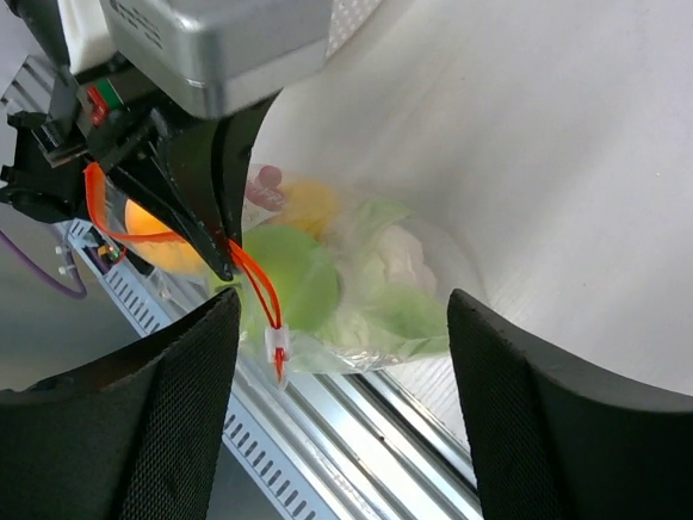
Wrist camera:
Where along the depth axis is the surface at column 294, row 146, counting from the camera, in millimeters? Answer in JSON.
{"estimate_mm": 456}

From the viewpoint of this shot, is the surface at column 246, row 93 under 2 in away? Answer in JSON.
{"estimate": false}

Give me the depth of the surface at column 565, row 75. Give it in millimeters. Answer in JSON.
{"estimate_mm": 372}

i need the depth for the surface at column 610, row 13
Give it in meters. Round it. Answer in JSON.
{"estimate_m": 0.37}

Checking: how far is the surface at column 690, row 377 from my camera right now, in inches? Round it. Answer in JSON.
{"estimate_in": 12}

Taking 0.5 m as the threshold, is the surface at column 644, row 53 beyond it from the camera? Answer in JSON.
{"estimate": false}

